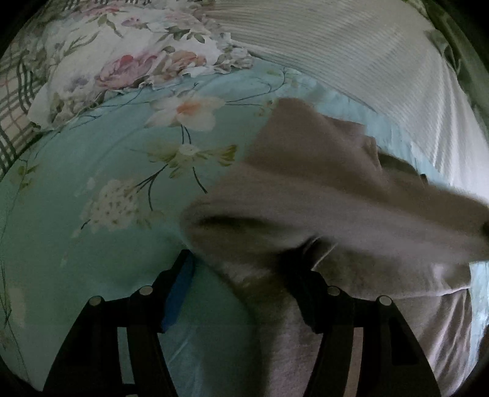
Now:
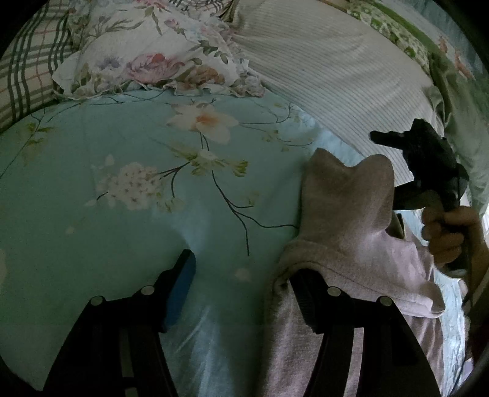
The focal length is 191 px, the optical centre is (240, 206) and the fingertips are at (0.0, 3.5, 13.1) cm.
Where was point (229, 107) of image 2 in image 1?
[213, 87]
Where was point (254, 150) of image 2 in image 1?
[243, 129]
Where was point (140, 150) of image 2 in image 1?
[117, 164]
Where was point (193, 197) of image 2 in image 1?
[172, 205]
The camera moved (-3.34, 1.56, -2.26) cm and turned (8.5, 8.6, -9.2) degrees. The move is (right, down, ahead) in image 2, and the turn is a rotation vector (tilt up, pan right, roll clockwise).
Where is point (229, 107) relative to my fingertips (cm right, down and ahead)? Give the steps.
Match in image 1: (213, 87)
Lens distortion: significant, but it mostly cancels in the depth
With the camera's turn undone = (213, 87) rotated by (-8.5, -8.6, 9.2) degrees = (203, 116)
Disparity in x = 203 - 229 = -26 px
Pixels from centre = 203 - 240 = -37 px
Depth = (focal length * move right - pixels from centre * move ahead) / disparity = (191 * (-3.34) - (-37) * (-2.26)) / (-26) = (-637.94 - 83.62) / (-26) = -721.56 / (-26) = 27.8 cm
Right of the camera ≈ -1.9 cm
Down from the camera ≈ -16.1 cm
Offset = (right, down, depth) - fingertips = (-1.9, -16.1, 27.8) - (0.0, 3.5, 13.1) = (-1.9, -19.6, 14.7) cm
Between the fingers? no
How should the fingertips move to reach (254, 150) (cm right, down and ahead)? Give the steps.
Match in image 1: (243, 129)
Lens distortion: small
With the camera's turn undone = (243, 129) rotated by (-8.5, -8.6, 9.2) degrees = (224, 159)
Disparity in x = 224 - 254 = -30 px
Pixels from centre = 224 - 240 = -16 px
Depth = (focal length * move right - pixels from centre * move ahead) / disparity = (191 * (-3.34) - (-16) * (-2.26)) / (-30) = (-637.94 - 36.16) / (-30) = -674.1 / (-30) = 22.5 cm
Right of the camera ≈ 1.6 cm
Down from the camera ≈ -6.9 cm
Offset = (right, down, depth) - fingertips = (1.6, -6.9, 22.5) - (0.0, 3.5, 13.1) = (1.6, -10.4, 9.4) cm
Between the fingers? no
